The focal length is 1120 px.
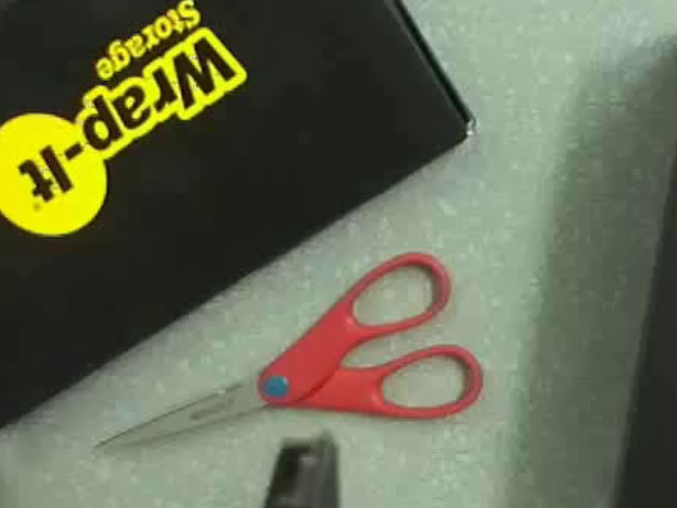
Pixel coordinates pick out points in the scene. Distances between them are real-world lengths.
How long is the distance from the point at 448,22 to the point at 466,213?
0.077 meters

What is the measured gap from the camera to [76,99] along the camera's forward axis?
1.511 ft

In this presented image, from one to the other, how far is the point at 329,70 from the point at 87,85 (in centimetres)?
9.7

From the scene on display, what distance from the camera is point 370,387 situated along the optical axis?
1.547 feet

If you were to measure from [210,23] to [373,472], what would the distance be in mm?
198

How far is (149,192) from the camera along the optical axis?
46.7cm

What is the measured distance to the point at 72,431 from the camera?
0.513 m

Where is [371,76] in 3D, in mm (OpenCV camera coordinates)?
(14, -69, 445)

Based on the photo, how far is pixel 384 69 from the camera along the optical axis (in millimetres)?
444

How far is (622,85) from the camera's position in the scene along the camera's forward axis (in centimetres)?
44.2

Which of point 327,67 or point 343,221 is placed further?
point 343,221

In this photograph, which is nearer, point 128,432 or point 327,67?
point 327,67

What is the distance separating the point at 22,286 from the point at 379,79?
0.176 meters

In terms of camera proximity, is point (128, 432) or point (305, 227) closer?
point (305, 227)

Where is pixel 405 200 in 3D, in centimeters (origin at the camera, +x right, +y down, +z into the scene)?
(2.8, -2.2, 46.7)

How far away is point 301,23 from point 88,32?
84 mm

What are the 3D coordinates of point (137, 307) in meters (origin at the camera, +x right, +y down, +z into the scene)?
(-0.085, 0.024, 0.482)

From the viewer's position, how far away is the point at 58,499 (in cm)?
51.8

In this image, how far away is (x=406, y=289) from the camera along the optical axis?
1.541ft

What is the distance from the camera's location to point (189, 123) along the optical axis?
0.458m

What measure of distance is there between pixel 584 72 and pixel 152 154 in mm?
177
